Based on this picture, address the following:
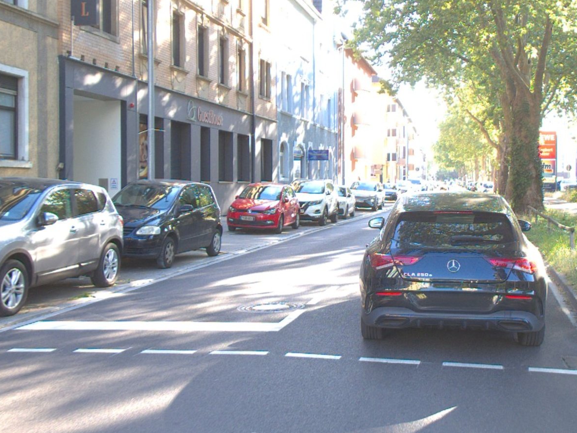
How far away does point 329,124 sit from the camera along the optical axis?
56.4 m

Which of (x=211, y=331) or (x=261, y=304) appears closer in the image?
(x=211, y=331)

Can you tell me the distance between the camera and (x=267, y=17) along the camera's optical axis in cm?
3893

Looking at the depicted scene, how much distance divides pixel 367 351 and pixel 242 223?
16884mm

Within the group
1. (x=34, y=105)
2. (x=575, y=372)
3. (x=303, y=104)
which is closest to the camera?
(x=575, y=372)

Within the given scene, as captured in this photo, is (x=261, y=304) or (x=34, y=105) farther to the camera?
(x=34, y=105)

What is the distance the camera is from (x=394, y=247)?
6.89 meters

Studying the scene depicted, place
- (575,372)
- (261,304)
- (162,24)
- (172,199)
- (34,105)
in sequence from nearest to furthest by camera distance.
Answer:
(575,372)
(261,304)
(172,199)
(34,105)
(162,24)

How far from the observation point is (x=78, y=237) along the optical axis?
11.6 metres

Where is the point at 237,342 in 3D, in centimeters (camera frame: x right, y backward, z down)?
(-50, -788, 118)

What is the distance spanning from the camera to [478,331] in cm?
707

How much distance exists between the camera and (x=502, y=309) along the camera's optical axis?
260 inches

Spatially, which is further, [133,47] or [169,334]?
[133,47]

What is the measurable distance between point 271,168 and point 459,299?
32.9 metres

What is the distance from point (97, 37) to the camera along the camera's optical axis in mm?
21400

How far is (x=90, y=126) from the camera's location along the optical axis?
76.9 feet

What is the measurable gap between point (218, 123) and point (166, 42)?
18.0 ft

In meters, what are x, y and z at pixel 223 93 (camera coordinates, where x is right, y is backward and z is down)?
(-2.62, -32.15, -4.74)

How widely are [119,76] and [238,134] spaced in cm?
1199

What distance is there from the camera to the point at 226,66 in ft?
108

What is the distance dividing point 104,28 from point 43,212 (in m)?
12.7

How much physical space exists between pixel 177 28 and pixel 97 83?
7.44m

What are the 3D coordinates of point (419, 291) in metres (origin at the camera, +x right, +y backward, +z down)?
(1.11, -6.68, 0.61)
